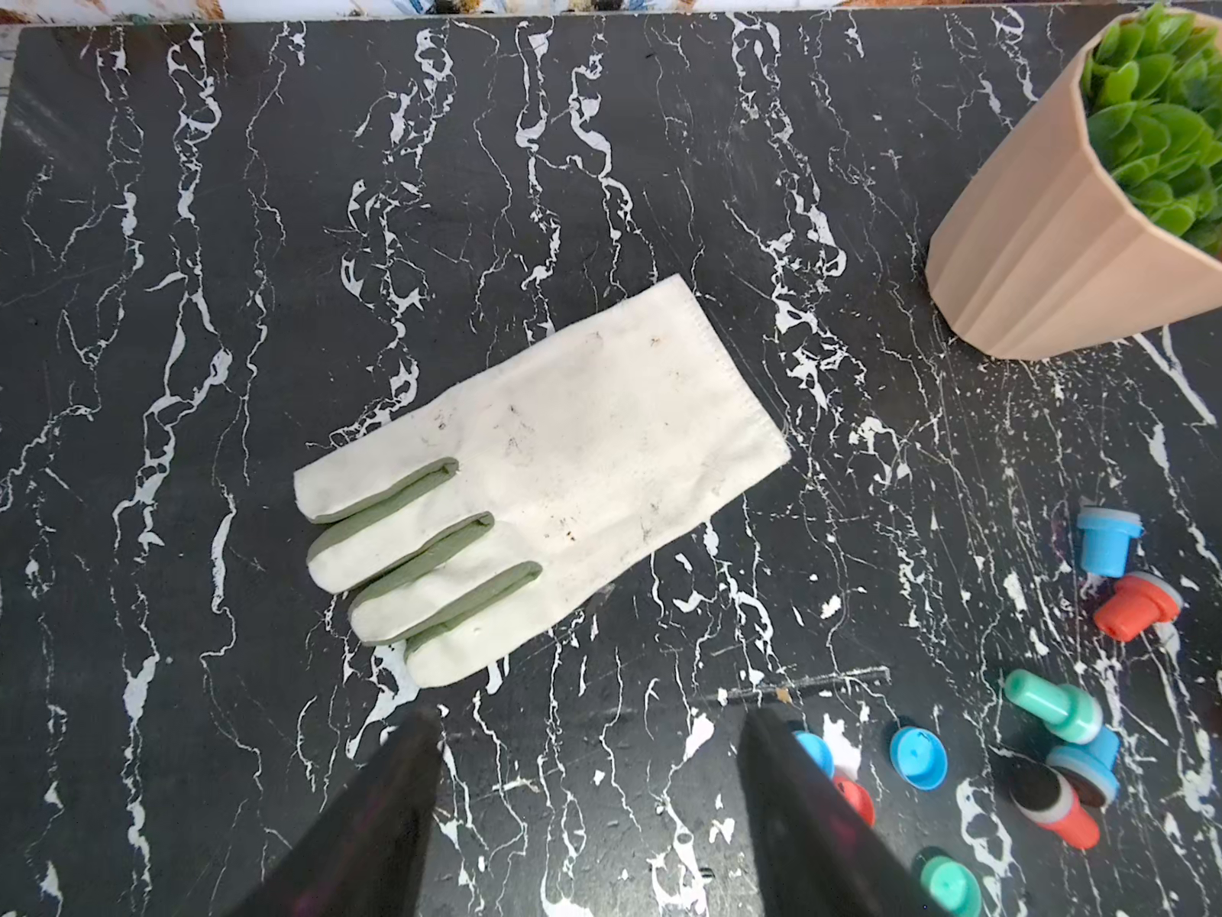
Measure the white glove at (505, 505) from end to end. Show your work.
Actual size ≈ 23.6 cm
Opposite edges: (365, 582), (741, 379)
Apparent size = √((741 - 365)² + (582 - 379)²) = 427 px
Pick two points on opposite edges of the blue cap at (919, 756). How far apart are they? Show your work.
Actual size ≈ 3.2 cm
Opposite edges: (896, 733), (942, 779)
Apparent size = √((942 - 896)² + (779 - 733)²) = 65 px
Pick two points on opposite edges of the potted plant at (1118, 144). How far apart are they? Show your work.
Actual size ≈ 12.8 cm
Opposite edges: (1086, 44), (1174, 320)
Apparent size = √((1174 - 1086)² + (320 - 44)²) = 290 px
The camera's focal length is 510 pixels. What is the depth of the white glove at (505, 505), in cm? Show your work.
Distance from the camera = focal length · actual size / apparent size = 510 · 23.6 / 427 = 28.2 cm
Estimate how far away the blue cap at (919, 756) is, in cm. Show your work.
Distance from the camera = focal length · actual size / apparent size = 510 · 3.2 / 65 = 25.1 cm
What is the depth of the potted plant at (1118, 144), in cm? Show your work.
Distance from the camera = focal length · actual size / apparent size = 510 · 12.8 / 290 = 22.5 cm
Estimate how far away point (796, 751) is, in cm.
8.0
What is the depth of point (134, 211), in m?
0.316
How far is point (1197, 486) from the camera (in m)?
0.322
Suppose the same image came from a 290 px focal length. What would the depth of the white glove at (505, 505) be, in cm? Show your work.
Distance from the camera = focal length · actual size / apparent size = 290 · 23.6 / 427 = 16.0 cm
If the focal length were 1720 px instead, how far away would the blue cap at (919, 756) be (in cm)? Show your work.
Distance from the camera = focal length · actual size / apparent size = 1720 · 3.2 / 65 = 84.7 cm
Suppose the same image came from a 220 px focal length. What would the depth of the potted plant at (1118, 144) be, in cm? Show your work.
Distance from the camera = focal length · actual size / apparent size = 220 · 12.8 / 290 = 9.7 cm
